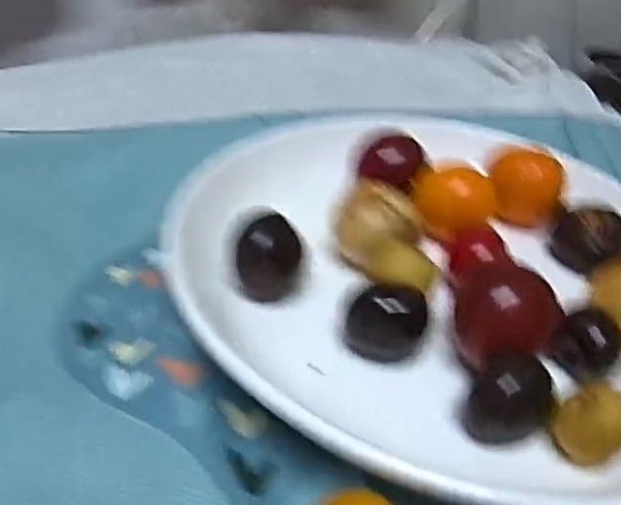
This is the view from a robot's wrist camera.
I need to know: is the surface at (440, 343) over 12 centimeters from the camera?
Yep.
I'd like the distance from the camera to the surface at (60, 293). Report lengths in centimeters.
23.1 centimeters.
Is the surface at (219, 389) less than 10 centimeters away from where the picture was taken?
Nope.
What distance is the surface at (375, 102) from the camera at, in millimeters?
455 millimeters.
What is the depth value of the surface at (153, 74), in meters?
0.467 meters.
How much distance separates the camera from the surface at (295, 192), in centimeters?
28.9 centimeters.
